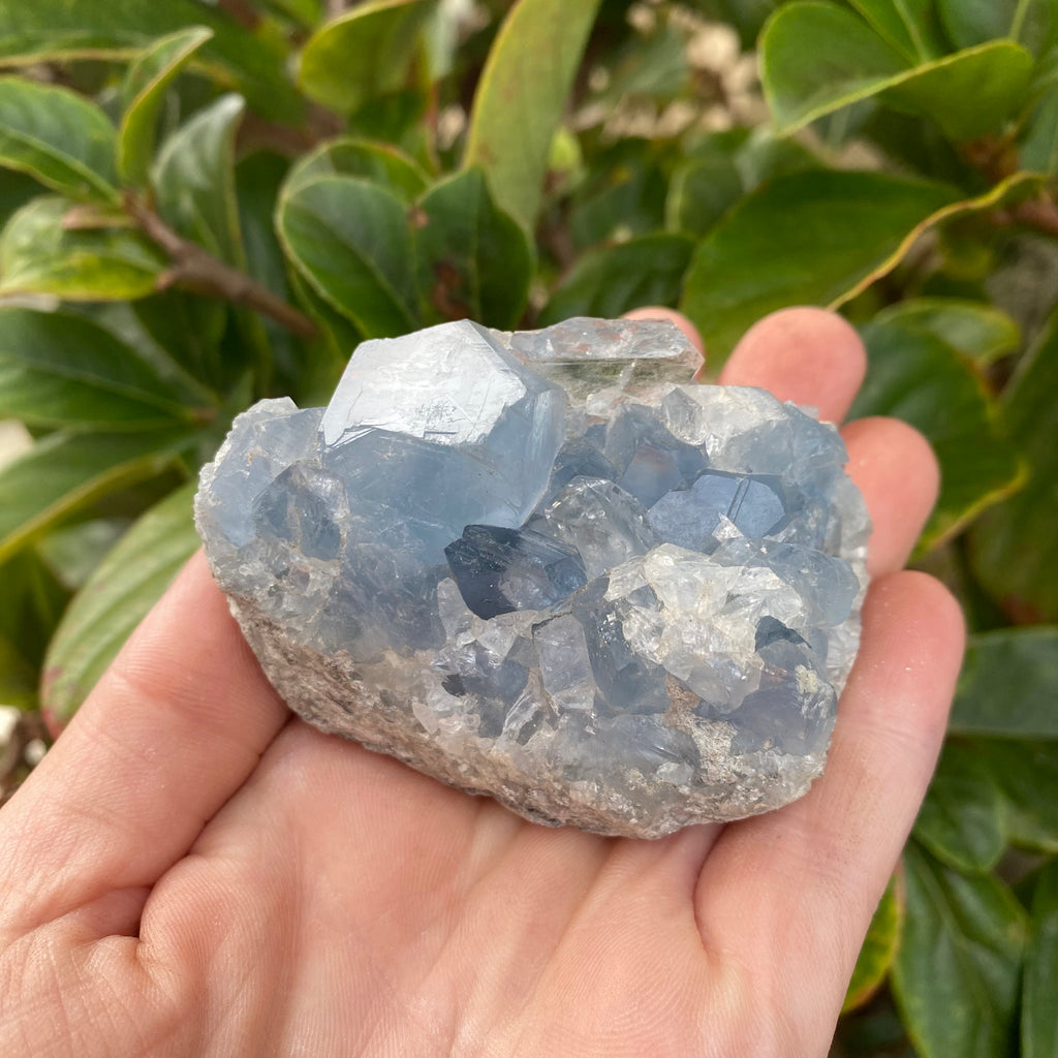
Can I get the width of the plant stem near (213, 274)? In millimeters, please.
For the plant stem near (213, 274), the width is 6 mm.
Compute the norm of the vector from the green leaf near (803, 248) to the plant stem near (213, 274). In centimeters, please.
The actual distance between the green leaf near (803, 248) and the plant stem near (213, 274) is close to 10.1 cm.
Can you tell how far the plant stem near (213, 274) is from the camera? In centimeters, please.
The camera sees the plant stem near (213, 274) at a depth of 26.8 cm.
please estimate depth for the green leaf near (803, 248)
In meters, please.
The z-distance from the camera to the green leaf near (803, 248) is 0.260 m.
